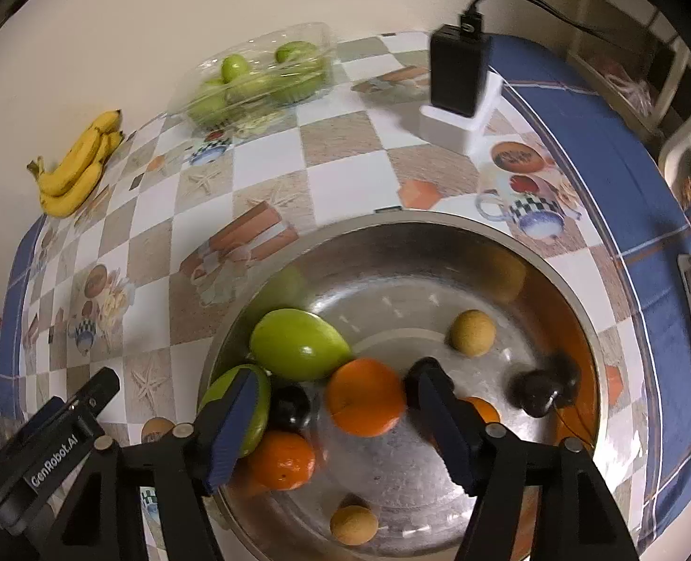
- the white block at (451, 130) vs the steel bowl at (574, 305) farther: the white block
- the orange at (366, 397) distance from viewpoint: 0.128 meters
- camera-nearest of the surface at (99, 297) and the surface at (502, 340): the surface at (502, 340)
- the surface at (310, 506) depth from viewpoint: 0.139 meters
